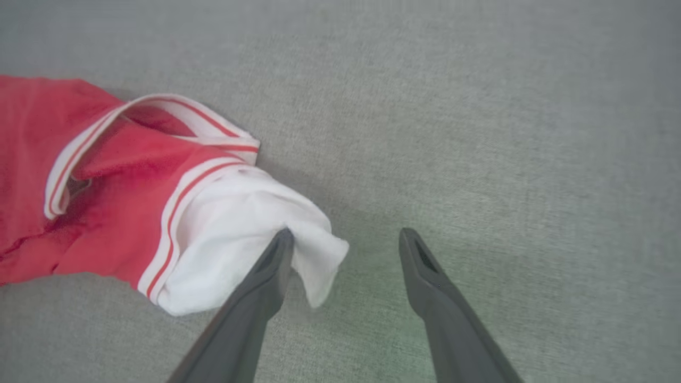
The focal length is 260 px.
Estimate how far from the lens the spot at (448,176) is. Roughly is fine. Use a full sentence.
The depth of the spot at (448,176) is 16 cm.
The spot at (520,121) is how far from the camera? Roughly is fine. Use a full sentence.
The spot at (520,121) has a depth from the camera of 17 cm.
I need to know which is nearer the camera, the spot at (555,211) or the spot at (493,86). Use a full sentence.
Of the spot at (555,211) and the spot at (493,86), the one in front from the camera's view is the spot at (555,211).
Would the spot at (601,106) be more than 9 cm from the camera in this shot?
yep
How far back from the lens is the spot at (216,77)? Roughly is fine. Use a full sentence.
Seen from the camera, the spot at (216,77) lies at a depth of 19 cm.
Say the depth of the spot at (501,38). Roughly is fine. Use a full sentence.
The depth of the spot at (501,38) is 19 cm.
